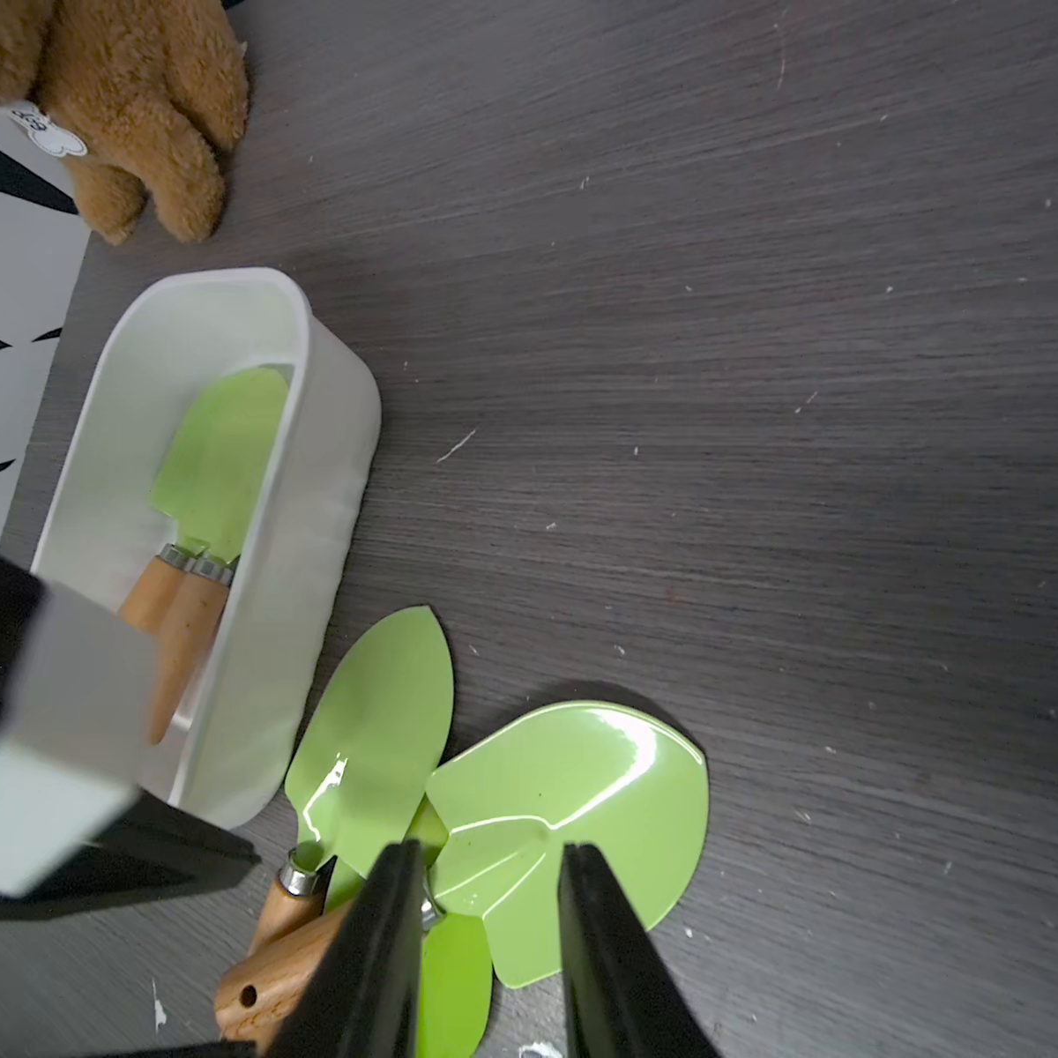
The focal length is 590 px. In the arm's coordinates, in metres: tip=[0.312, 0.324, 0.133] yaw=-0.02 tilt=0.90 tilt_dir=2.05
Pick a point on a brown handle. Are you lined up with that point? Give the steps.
Brown handle: at (264, 986)
Where the gripper would land if lowered straight down: (687, 802)
Offset right in the image ≈ -0.135 m
Offset up in the image ≈ -0.059 m
Image right, in the arm's axes = (cos(yaw), sin(yaw)) = (cos(-0.02), sin(-0.02)) = (1.000, -0.020)
Image up, in the arm's axes = (-sin(yaw), cos(yaw)) = (0.020, 1.000)
Move = offset right * image right + offset up * image up = -0.135 * (1.000, -0.020) + (-0.059) * (0.020, 1.000) = (-0.136, -0.056) m
Goal = tip + move = (0.312, 0.324) + (-0.136, -0.056) = (0.176, 0.268) m
Distance to move = sqrt((-0.136)^2 + (-0.056)^2) = 0.147 m
Lined up (within 0.02 m)? 0.147 >= 0.02, so no
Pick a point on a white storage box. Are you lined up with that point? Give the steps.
White storage box: at (211, 324)
Where the gripper would land if lowered straight down: (687, 802)
Offset right in the image ≈ -0.215 m
Offset up in the image ≈ 0.207 m
Image right, in the arm's axes = (cos(yaw), sin(yaw)) = (cos(-0.02), sin(-0.02)) = (1.000, -0.020)
Image up, in the arm's axes = (-sin(yaw), cos(yaw)) = (0.020, 1.000)
Move = offset right * image right + offset up * image up = -0.215 * (1.000, -0.020) + 0.207 * (0.020, 1.000) = (-0.211, 0.211) m
Goal = tip + move = (0.312, 0.324) + (-0.211, 0.211) = (0.101, 0.535) m
Distance to move = sqrt((-0.211)^2 + 0.211^2) = 0.298 m
Lined up (within 0.02 m)? 0.298 >= 0.02, so no
